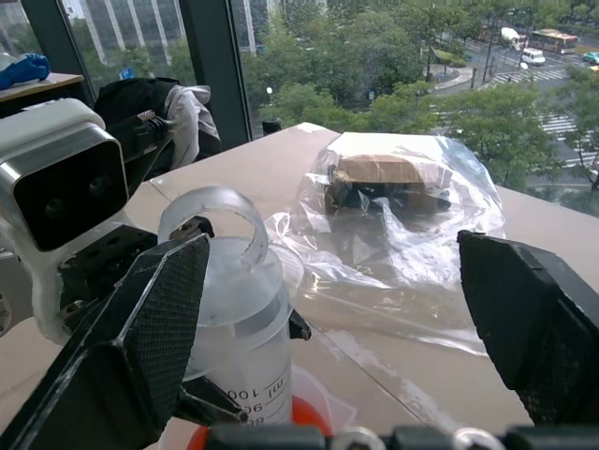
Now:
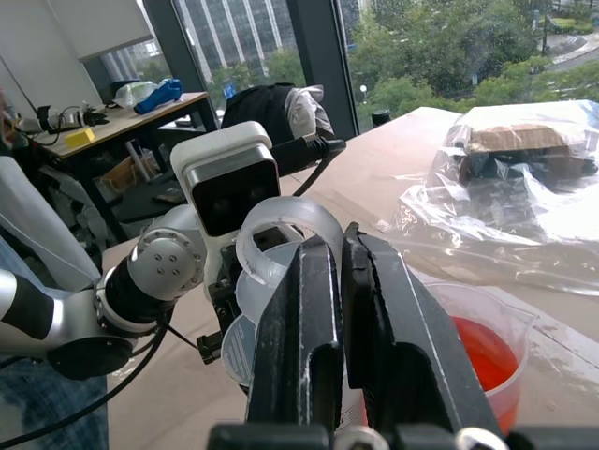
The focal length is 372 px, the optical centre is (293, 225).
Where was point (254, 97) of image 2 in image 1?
[130, 90]
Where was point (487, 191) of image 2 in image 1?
[349, 224]
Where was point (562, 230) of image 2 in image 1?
[412, 272]
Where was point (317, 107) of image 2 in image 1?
[201, 109]
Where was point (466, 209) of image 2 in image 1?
[327, 243]
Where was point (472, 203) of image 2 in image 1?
[333, 237]
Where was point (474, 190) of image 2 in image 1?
[336, 222]
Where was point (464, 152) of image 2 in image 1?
[329, 181]
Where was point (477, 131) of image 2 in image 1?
[344, 159]
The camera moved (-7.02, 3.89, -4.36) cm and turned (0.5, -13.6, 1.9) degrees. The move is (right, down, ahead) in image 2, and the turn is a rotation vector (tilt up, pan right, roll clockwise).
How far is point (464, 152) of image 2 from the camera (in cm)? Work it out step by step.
Same point in image 1: (329, 181)
Lens distortion: small
With the camera's turn undone = (329, 181) rotated by (-0.5, 13.6, -1.9) degrees = (420, 179)
Parallax in x = 420 - 464 = -44 px
Pixels from centre = 420 - 293 = 127 px
Depth = (focal length · move right - pixels from centre · move ahead) / parallax = (372 · (-7.02) - 127 · (-4.36)) / (-44) = (-2611.44 - (-553.72)) / (-44) = -2057.72 / (-44) = 46.8 cm
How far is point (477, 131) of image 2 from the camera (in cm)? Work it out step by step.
Same point in image 1: (344, 159)
Lens distortion: small
With the camera's turn undone = (344, 159) rotated by (-0.5, 13.6, -1.9) degrees = (436, 155)
Parallax in x = 436 - 477 = -41 px
Pixels from centre = 436 - 293 = 143 px
Depth = (focal length · move right - pixels from centre · move ahead) / parallax = (372 · (-7.02) - 143 · (-4.36)) / (-41) = (-2611.44 - (-623.48)) / (-41) = -1987.96 / (-41) = 48.5 cm
